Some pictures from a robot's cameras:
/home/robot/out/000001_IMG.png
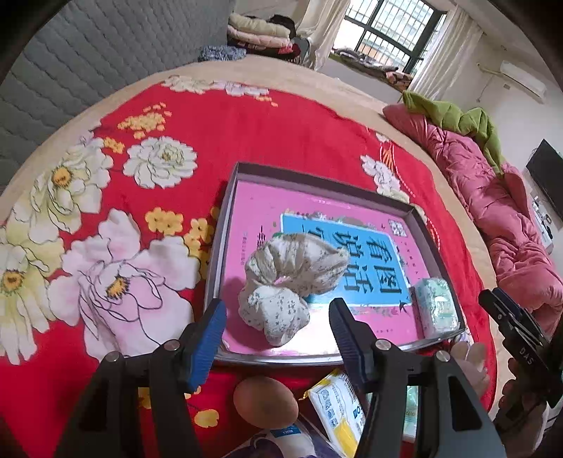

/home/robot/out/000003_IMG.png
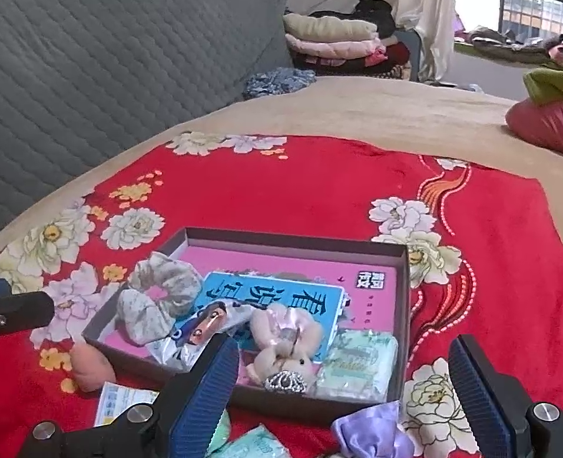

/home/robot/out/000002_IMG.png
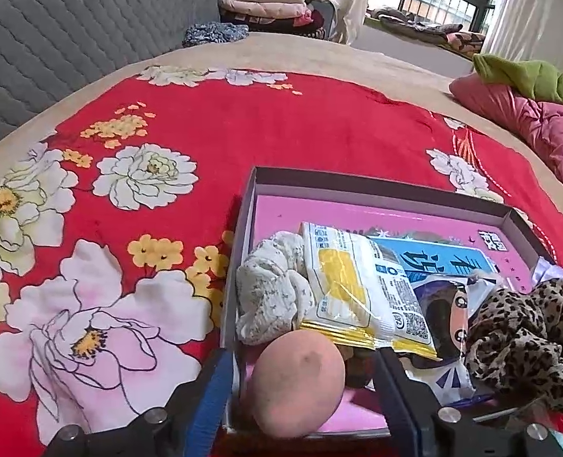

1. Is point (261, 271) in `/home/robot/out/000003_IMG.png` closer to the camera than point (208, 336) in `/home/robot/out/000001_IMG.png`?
no
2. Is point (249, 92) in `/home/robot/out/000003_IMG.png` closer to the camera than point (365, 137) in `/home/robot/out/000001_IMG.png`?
no
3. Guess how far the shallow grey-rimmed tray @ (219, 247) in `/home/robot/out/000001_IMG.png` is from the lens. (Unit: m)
0.182 metres
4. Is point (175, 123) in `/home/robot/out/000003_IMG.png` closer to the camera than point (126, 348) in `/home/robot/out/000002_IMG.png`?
no
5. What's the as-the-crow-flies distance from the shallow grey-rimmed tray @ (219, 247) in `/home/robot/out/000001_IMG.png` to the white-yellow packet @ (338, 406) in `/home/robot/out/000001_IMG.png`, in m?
0.160 metres
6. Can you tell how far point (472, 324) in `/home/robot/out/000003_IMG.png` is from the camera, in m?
0.328 metres
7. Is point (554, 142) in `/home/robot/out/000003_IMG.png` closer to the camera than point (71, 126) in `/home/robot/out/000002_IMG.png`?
no
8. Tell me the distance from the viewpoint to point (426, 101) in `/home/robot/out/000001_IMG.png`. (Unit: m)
0.651 metres
